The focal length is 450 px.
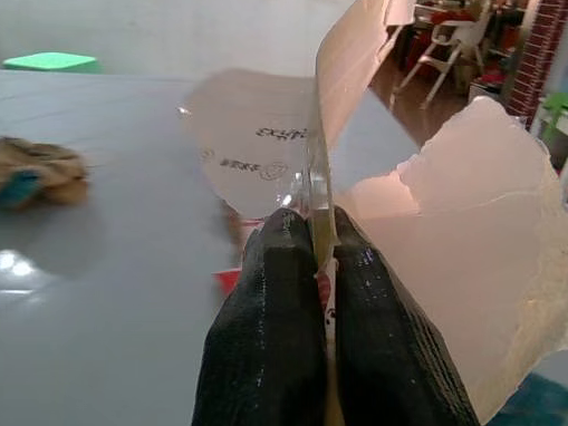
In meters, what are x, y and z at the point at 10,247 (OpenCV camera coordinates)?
(-0.204, 0.025, 0.331)

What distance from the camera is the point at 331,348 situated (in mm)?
67

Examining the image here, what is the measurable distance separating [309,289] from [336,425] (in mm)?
19

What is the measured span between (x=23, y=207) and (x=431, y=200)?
0.362 meters

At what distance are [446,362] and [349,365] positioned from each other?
0.013m

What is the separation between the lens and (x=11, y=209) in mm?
375

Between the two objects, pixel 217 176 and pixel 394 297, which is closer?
pixel 394 297

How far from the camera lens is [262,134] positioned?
0.143m

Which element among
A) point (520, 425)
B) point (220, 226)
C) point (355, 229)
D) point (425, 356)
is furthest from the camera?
point (220, 226)

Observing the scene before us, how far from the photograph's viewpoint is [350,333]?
0.209 ft

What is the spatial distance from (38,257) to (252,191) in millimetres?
254

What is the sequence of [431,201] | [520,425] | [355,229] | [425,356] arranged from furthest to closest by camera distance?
[520,425], [431,201], [355,229], [425,356]

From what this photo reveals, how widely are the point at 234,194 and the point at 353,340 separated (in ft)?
0.271

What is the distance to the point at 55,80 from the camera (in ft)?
2.840

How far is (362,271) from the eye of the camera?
70 millimetres

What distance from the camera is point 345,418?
64mm

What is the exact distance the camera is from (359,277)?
69 millimetres

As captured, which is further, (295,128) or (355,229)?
(295,128)

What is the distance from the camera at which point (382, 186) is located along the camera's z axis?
145mm

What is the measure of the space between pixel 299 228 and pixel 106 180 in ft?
1.300

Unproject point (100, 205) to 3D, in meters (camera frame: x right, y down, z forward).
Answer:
(-0.162, -0.006, 0.395)

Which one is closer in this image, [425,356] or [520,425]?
[425,356]

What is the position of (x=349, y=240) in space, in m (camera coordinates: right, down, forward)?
(0.011, 0.005, 0.077)
